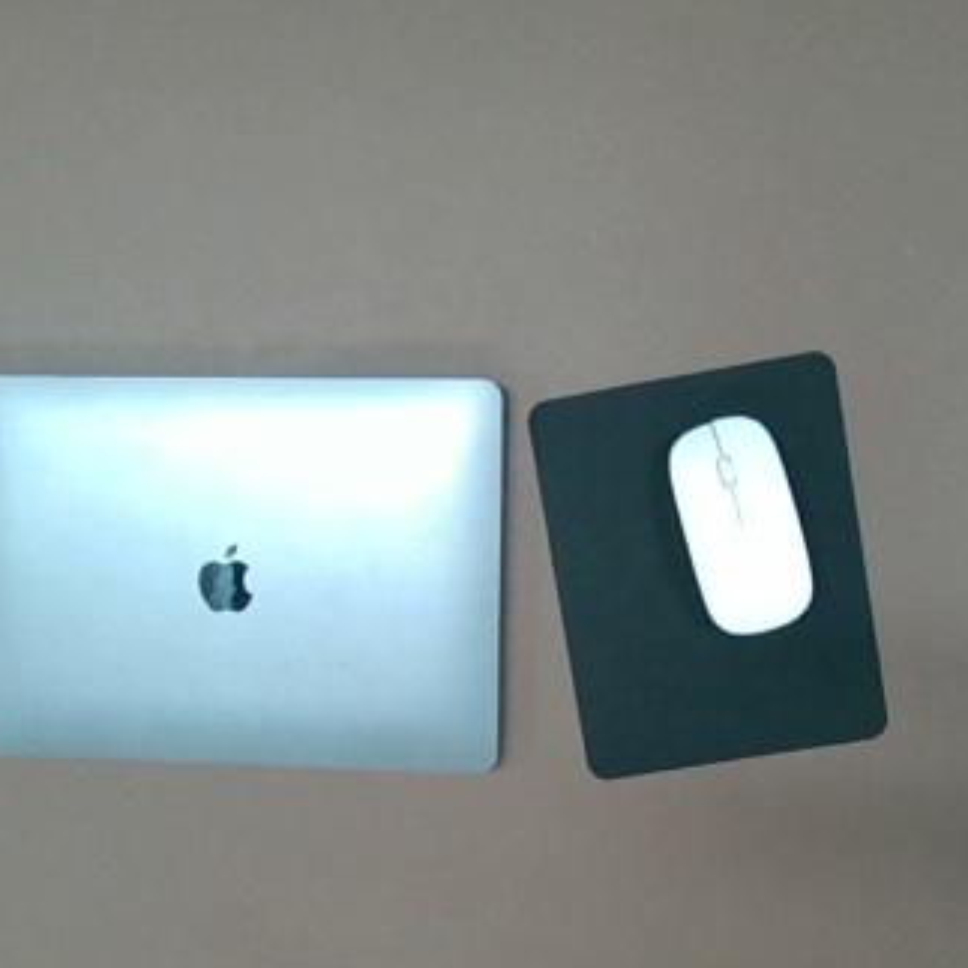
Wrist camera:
Of the two objects, the silver laptop @ (x=232, y=570) and the mouse @ (x=738, y=510), the one with the shorter real length is the mouse.
The horizontal direction the silver laptop @ (x=232, y=570) must move in the image to reach the mouse @ (x=738, y=510) is right.
